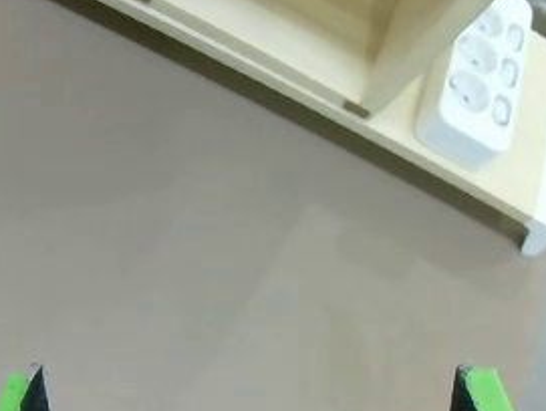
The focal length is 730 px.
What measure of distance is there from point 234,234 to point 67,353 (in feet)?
0.511

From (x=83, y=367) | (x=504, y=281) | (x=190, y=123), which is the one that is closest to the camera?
(x=83, y=367)

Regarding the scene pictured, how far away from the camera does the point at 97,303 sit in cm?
50.6

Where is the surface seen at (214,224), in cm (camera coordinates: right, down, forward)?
(-4.4, 1.5, 55.4)

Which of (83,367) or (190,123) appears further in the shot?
(190,123)

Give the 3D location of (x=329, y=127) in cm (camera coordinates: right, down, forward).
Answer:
(4.8, -6.5, 61.4)

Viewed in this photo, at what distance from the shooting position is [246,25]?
0.541 m

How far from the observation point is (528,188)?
60.2 cm

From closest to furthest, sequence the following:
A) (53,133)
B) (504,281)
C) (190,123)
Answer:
(53,133), (190,123), (504,281)

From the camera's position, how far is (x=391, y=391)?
1.831 ft

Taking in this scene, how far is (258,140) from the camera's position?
23.21 inches

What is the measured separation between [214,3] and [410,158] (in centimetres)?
19.9

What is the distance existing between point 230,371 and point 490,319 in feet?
0.778

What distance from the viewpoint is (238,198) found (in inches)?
22.36

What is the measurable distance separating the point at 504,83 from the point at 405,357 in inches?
9.37

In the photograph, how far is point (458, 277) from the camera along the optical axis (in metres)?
0.611

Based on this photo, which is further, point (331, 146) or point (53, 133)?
point (331, 146)

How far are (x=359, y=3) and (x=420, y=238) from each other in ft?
0.666

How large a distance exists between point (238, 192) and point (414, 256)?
0.518 feet

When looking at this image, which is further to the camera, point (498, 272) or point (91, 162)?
point (498, 272)

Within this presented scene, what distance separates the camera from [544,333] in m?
1.737

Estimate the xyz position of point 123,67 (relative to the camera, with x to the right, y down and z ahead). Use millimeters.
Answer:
(-119, -111, 572)

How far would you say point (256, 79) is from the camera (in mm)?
604
